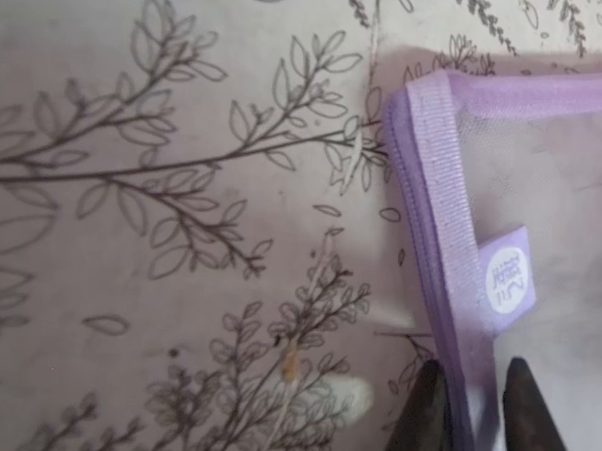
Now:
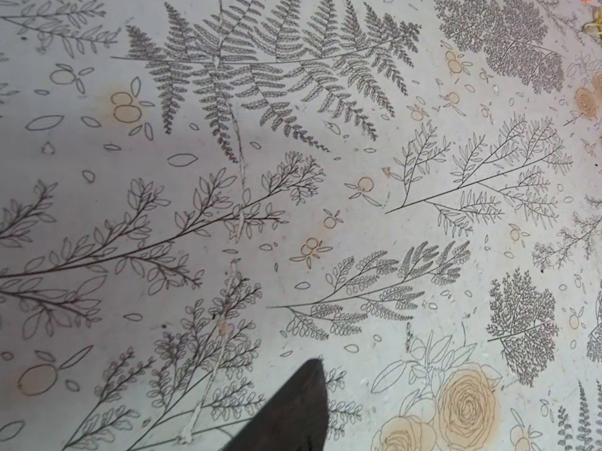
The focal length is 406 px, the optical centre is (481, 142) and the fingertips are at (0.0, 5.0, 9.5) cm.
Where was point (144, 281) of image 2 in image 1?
[143, 244]
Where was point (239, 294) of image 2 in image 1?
[331, 301]
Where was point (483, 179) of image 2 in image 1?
out of view
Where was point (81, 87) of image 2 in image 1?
out of view
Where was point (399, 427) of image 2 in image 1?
out of view
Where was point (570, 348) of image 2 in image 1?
out of view
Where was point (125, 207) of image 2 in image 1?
[123, 63]
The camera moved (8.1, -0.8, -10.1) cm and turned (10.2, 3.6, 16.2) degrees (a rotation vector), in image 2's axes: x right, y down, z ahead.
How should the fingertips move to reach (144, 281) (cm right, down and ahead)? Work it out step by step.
Match in image 1: (143, 244)
Lens distortion: small
Corrected for the turn = (143, 244) rotated by (-10.2, -3.6, -16.2) degrees = (124, 444)
Disparity in y = 444 − 281 = 163 px
Pixels from centre = 444 − 142 = 302 px
Depth = (focal length × move down − pixels from centre × move ahead) ÷ disparity = (406 × (-0.8) − 302 × (-10.1)) ÷ 163 = (-324.8 − (-3050.2)) ÷ 163 = 2725.4 ÷ 163 = 16.7 cm
Right of the camera ≈ -13.9 cm
Down from the camera ≈ 5.3 cm
From the fingertips = (right, down, depth) − fingertips = (-13.9, 5.3, 16.7) − (0.0, 5.0, 9.5) = (-13.9, 0.3, 7.2) cm
Is that point where the fingertips would close? no
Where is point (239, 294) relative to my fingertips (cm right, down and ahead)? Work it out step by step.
Match in image 1: (331, 301)
Lens distortion: small
Corrected for the turn = (331, 301) rotated by (-10.2, -3.6, -16.2) degrees = (353, 442)
Disparity in y = 442 − 294 = 148 px
Pixels from centre = 442 − 142 = 300 px
Depth = (focal length × move down − pixels from centre × move ahead) ÷ disparity = (406 × (-0.8) − 300 × (-10.1)) ÷ 148 = (-324.8 − (-3030)) ÷ 148 = 2705.2 ÷ 148 = 18.3 cm
Right of the camera ≈ -10.9 cm
Down from the camera ≈ 6.3 cm
From the fingertips = (right, down, depth) − fingertips = (-10.9, 6.3, 18.3) − (0.0, 5.0, 9.5) = (-10.9, 1.3, 8.8) cm
Is that point where the fingertips would close? no
